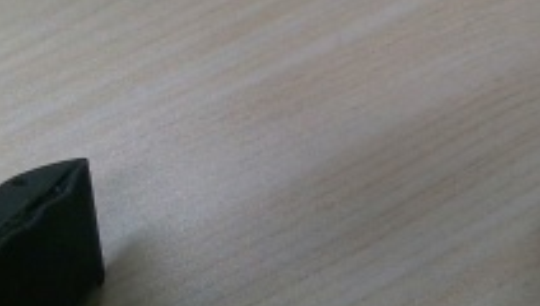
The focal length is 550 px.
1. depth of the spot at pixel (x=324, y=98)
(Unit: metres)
Estimated at 0.115 metres.
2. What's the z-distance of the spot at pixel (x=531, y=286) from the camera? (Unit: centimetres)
Around 9.5 centimetres.
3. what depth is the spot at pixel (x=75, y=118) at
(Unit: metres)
Estimated at 0.117 metres.
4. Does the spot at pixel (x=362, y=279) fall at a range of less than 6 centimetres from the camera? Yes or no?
No.
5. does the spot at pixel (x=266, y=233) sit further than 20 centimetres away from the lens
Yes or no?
No.
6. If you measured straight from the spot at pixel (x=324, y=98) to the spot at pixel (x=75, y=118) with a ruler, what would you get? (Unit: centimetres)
I get 5.2 centimetres.
